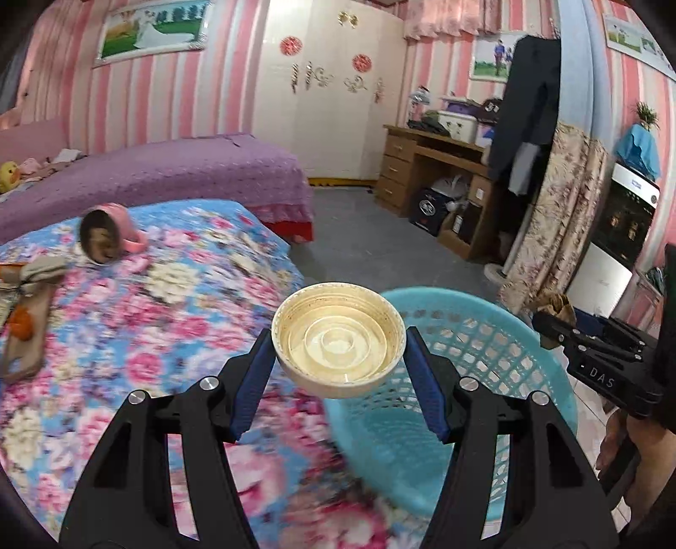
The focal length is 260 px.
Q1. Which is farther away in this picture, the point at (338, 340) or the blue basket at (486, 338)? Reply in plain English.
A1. I'd go with the blue basket.

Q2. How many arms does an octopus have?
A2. An octopus has eight arms.

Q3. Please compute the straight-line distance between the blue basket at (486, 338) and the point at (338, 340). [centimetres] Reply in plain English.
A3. About 24.7 centimeters, straight-line.

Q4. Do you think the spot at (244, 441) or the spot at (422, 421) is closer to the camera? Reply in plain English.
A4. Going with the spot at (244, 441).

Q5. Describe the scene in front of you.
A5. You are in a bedroom with pink striped walls, a purple-covered bed, a white wardrobe and a wooden desk at the back. In front of you is a surface covered in bright floral fabric, with a mug and a wooden board on it. Your gripper holds a round cream-coloured item near a turquoise basket, and another black gripper is visible on the right.

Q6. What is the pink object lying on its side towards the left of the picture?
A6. A pink mug

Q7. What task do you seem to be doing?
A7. You seem to be moving a round cream-coloured item between the floral surface and the basket.

